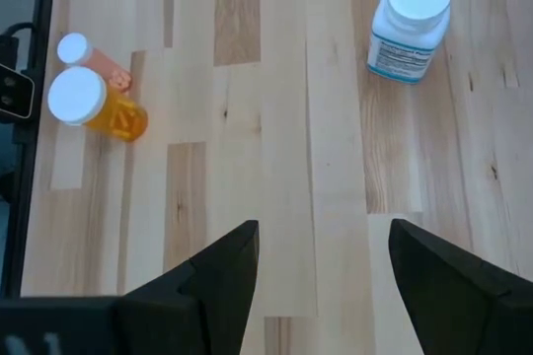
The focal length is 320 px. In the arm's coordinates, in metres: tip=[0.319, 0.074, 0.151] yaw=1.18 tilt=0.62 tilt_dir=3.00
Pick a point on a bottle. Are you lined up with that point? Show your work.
Bottle: pixel (412, 21)
Spot straight below the gripper: (344, 249)
Gap right in the picture ≈ 0.050 m
Gap up in the picture ≈ 0.138 m
Picture right, in the arm's axes = (cos(yaw), sin(yaw)) = (cos(1.18), sin(1.18)) = (0.381, 0.925)
Picture up, in the arm's axes = (-sin(yaw), cos(yaw)) = (-0.925, 0.381)
Move = gap right × picture right + gap up × picture up = 0.050 × (0.381, 0.925) + 0.138 × (-0.925, 0.381) = (-0.109, 0.099) m
Target = tip + move = (0.319, 0.074) + (-0.109, 0.099) = (0.210, 0.173) m
Distance to move = √((-0.109)² + 0.099²) = 0.147 m
Lined up (within 0.02 m)? 0.147 ≥ 0.02, so no
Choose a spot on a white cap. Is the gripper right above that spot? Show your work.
White cap: pixel (76, 99)
Spot straight below the gripper: (344, 249)
Gap right in the picture ≈ -0.196 m
Gap up in the picture ≈ 0.111 m
Picture right, in the arm's axes = (cos(yaw), sin(yaw)) = (cos(1.18), sin(1.18)) = (0.381, 0.925)
Picture up, in the arm's axes = (-sin(yaw), cos(yaw)) = (-0.925, 0.381)
Move = gap right × picture right + gap up × picture up = -0.196 × (0.381, 0.925) + 0.111 × (-0.925, 0.381) = (-0.177, -0.139) m
Target = tip + move = (0.319, 0.074) + (-0.177, -0.139) = (0.142, -0.065) m
Distance to move = √((-0.177)² + (-0.139)²) = 0.225 m
Lined up (within 0.02 m)? 0.225 ≥ 0.02, so no
